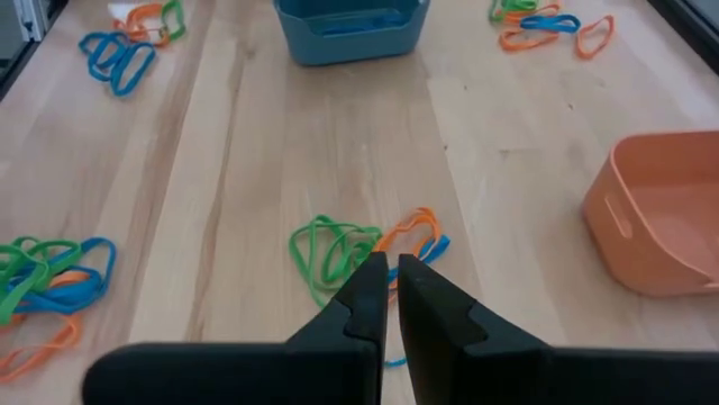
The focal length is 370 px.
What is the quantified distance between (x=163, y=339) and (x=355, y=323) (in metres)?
0.219

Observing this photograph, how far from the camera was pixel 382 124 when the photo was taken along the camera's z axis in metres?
0.334

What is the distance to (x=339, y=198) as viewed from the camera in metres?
0.289

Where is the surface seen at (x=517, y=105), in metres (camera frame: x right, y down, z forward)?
(0.150, -0.094, 0.347)

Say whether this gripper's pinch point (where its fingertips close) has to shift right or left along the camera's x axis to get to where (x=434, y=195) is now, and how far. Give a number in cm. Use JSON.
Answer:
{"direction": "right", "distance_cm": 4.8}

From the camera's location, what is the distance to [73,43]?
1.315 feet

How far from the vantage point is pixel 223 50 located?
394 mm

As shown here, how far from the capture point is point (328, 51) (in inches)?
14.14

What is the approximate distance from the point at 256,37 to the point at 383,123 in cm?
19.2

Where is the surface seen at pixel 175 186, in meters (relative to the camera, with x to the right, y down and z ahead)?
(-0.151, -0.014, 0.296)

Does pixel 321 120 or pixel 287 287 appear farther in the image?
pixel 321 120

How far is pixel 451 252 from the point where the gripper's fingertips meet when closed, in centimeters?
16.5

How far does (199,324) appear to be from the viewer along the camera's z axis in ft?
0.774

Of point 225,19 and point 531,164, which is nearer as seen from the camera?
point 531,164

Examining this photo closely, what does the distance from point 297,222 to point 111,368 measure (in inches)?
9.62

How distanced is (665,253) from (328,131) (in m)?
0.254

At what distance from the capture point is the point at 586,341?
23.0 cm

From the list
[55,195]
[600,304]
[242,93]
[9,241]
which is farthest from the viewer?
[242,93]

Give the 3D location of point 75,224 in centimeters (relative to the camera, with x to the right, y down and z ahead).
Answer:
(-21.8, 1.6, 27.6)

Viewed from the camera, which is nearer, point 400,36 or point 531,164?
point 531,164

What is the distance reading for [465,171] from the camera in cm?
30.4

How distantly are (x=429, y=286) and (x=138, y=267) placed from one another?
0.248 meters

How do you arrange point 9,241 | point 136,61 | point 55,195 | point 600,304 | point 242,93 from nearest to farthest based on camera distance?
point 600,304 → point 9,241 → point 55,195 → point 242,93 → point 136,61

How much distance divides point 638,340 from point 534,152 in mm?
159

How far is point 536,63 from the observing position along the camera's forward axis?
38.1 cm

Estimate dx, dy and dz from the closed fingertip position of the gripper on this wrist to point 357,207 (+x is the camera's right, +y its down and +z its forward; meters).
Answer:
(-0.013, -0.016, 0.176)

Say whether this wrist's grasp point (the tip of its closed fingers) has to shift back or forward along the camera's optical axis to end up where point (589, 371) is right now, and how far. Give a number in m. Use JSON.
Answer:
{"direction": "back", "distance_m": 0.074}
